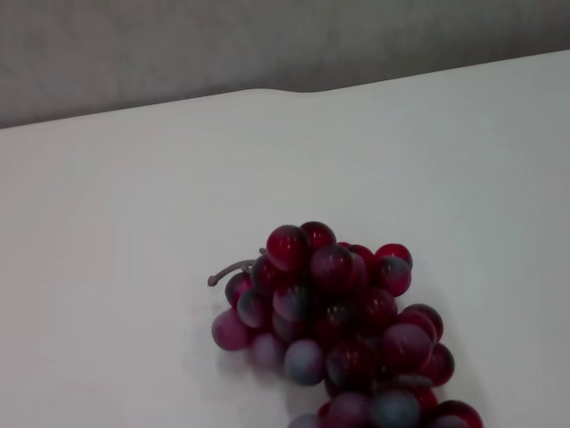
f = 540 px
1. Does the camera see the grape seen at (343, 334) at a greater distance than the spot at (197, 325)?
no
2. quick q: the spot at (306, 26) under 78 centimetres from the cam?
yes
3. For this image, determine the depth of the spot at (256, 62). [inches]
Close to 18.1 inches.
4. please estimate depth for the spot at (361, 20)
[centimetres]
45.1 centimetres or so.
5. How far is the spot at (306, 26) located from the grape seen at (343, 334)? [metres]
Straight line: 0.299 metres.
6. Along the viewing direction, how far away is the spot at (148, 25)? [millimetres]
Roughly 426 millimetres.
